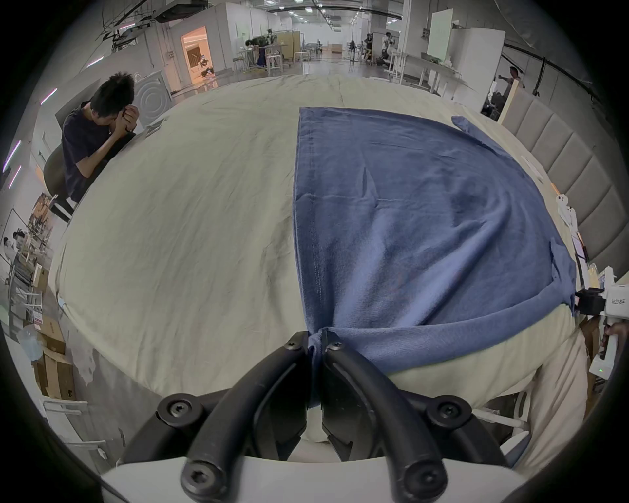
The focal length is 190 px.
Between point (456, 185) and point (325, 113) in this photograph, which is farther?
point (325, 113)

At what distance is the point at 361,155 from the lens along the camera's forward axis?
241mm

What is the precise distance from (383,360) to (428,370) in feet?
0.170

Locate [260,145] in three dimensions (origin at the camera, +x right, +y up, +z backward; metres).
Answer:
(-0.086, 0.171, -0.258)

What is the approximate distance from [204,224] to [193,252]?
36 mm

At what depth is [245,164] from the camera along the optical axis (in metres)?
0.233

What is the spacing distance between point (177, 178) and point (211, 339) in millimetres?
256

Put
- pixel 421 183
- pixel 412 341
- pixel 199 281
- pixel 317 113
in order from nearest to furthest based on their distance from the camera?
1. pixel 412 341
2. pixel 199 281
3. pixel 421 183
4. pixel 317 113

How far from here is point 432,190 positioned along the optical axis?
211mm

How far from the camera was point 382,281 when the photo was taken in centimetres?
15.0

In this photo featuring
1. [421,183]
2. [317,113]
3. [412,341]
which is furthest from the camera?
[317,113]

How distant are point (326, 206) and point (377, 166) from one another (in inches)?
4.27

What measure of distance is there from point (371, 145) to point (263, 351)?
30.5 cm

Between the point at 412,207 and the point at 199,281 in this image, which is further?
the point at 412,207

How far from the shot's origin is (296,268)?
0.522ft

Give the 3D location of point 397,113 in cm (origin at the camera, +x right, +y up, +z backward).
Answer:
(20.8, 34.9, -35.2)

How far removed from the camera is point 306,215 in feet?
0.608

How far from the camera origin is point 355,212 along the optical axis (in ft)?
0.619

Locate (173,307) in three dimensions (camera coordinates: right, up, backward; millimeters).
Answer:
(-134, -53, -140)

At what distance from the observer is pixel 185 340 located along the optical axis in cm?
12.7

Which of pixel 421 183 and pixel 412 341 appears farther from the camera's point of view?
pixel 421 183

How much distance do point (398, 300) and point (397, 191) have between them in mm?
135

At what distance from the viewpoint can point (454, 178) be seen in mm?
231
